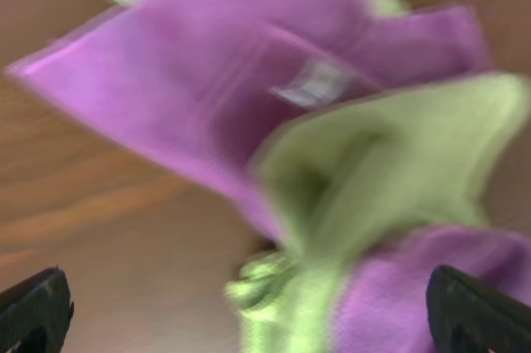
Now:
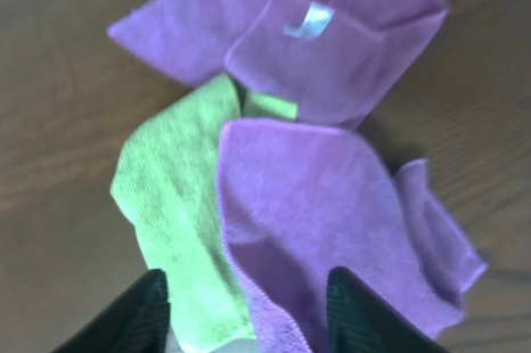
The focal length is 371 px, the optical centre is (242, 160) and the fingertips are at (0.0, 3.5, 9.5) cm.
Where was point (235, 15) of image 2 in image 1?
[207, 59]
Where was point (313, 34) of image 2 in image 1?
[314, 97]
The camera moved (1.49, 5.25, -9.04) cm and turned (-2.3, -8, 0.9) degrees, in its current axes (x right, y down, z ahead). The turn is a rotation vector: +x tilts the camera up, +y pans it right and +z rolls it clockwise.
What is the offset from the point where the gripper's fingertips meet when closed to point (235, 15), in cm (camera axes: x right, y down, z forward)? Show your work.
In image 1: (207, 59)
Lens distortion: small
With the camera's turn undone = (207, 59) rotated by (2.3, 8, -0.9) degrees = (257, 43)
Disparity in y = 43 − 15 = 28 px
Pixels from centre = 43 − 160 = -117 px
Depth = (focal length × move down − pixels from centre × move ahead) / disparity = (371 × 5.25 − (-117) × (-9.04)) / 28 = (1947.75 − 1057.68) / 28 = 890.07 / 28 = 31.8 cm
Right of the camera = (x − centre x) × depth / focal length = (235 − 242) × 31.8 / 371 = -0.6 cm
Down from the camera = (y − centre y) × depth / focal length = (15 − 160) × 31.8 / 371 = -12.4 cm
From the fingertips = (right, down, depth) − fingertips = (-0.6, -12.4, 31.8) − (0.0, 3.5, 9.5) = (-0.6, -15.9, 22.3) cm
Between the fingers? no
